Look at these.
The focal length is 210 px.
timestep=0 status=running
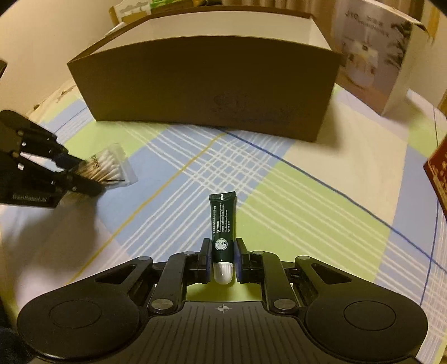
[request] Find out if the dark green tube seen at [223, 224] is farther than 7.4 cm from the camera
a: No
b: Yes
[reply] b
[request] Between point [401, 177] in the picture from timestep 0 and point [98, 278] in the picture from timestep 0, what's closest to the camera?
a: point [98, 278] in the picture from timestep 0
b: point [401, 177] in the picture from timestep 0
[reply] a
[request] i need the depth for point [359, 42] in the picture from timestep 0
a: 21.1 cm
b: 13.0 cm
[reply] a
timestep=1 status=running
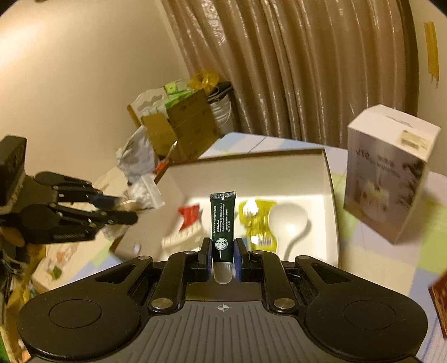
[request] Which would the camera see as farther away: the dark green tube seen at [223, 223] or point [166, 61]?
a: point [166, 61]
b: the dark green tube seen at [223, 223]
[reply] a
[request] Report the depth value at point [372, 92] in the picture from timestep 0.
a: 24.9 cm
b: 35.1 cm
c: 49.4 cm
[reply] a
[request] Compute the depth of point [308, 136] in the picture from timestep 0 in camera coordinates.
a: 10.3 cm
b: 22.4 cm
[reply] b
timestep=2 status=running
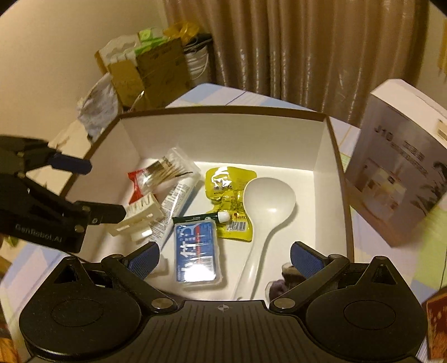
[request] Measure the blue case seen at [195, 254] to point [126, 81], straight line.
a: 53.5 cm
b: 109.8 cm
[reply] b
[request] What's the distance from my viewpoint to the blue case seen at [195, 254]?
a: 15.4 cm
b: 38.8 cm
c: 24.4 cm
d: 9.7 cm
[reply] c
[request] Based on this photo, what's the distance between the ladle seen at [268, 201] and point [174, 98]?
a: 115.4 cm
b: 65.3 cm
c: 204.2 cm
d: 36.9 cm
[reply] a
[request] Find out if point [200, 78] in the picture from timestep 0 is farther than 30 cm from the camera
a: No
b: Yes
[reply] a
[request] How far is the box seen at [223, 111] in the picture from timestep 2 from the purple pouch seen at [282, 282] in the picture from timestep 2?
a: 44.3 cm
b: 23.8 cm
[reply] b
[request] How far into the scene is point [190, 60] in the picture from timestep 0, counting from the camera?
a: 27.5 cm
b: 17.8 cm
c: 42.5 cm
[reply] b
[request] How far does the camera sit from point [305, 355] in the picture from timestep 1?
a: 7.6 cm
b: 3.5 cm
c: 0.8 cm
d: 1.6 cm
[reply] b
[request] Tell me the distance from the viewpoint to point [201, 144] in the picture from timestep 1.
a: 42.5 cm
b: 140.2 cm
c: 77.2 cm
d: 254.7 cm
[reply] b
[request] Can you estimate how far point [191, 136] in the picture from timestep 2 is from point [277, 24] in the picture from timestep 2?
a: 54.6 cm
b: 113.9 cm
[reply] b
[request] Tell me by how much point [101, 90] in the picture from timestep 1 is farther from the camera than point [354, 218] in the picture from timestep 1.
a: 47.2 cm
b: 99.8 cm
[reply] b
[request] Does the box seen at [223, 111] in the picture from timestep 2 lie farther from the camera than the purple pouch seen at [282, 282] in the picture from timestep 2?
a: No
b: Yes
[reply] b
